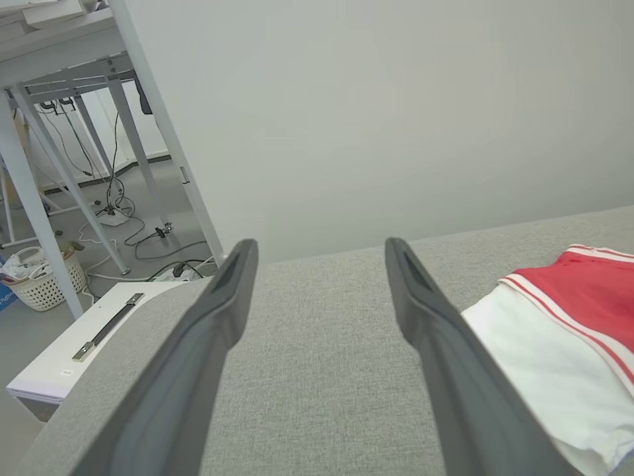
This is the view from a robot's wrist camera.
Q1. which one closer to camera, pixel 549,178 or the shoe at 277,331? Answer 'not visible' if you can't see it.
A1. not visible

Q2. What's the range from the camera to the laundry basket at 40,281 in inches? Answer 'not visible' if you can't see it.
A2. About 42.7 inches.

